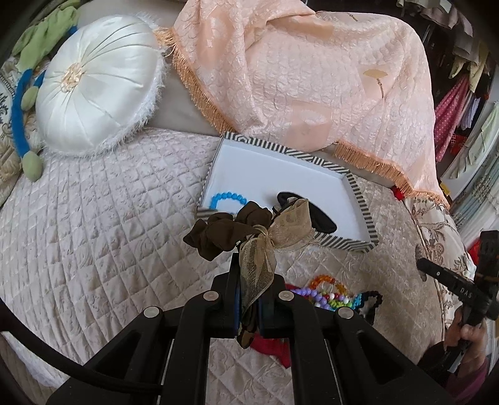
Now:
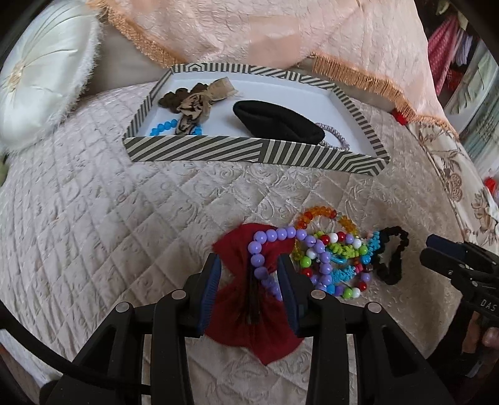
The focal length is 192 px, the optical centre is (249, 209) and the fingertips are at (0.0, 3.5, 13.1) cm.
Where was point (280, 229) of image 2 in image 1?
[303, 290]
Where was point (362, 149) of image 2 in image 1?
[360, 230]
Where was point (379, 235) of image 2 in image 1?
[361, 296]
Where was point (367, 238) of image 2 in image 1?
[353, 297]
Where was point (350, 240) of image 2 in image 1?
[342, 298]
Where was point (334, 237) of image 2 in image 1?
[332, 295]
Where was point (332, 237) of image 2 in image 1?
[331, 295]
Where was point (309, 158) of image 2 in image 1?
[323, 241]
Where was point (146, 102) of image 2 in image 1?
[210, 173]
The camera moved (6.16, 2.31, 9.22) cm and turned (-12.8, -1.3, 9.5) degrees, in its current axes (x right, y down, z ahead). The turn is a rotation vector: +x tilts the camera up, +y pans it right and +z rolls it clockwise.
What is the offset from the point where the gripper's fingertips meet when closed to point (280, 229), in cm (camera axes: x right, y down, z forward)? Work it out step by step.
Match in image 1: (303, 290)
Lens distortion: too large to triangulate
Depth: about 14.5 cm
Right of the camera = (x - centre x) * depth / focal length = (280 - 249) * 14.5 / 192 = 2.3 cm
Down from the camera = (y - centre y) * depth / focal length = (229 - 209) * 14.5 / 192 = 1.5 cm
Offset = (right, down, depth) - fingertips = (2.3, 1.5, 14.5) - (0.0, 3.5, 13.1) = (2.3, -2.0, 1.4) cm
Is that point where the fingertips would close? no
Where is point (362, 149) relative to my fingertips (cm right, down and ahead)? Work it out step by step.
Match in image 1: (360, 230)
Lens distortion: too large to triangulate
Depth: about 25.6 cm
Right of the camera: about 18.0 cm
Down from the camera: about -9.6 cm
Offset = (right, down, depth) - fingertips = (18.0, -9.6, 25.6) - (0.0, 3.5, 13.1) = (18.0, -13.1, 12.5) cm
Is that point where the fingertips would close? no
